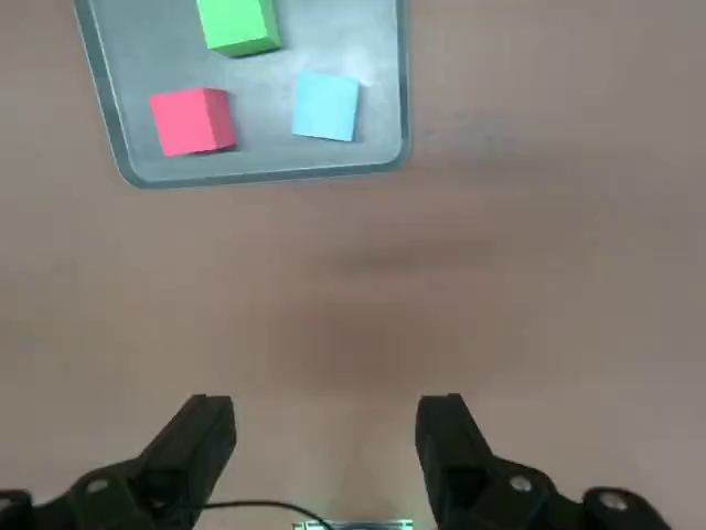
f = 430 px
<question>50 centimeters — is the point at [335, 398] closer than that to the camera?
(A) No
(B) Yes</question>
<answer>A</answer>
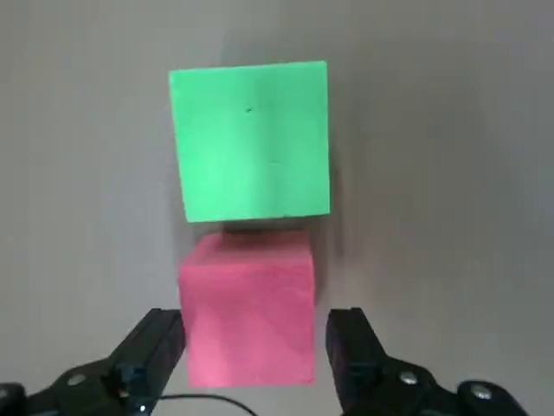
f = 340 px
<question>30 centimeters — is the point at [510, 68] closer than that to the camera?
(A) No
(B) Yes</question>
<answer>B</answer>
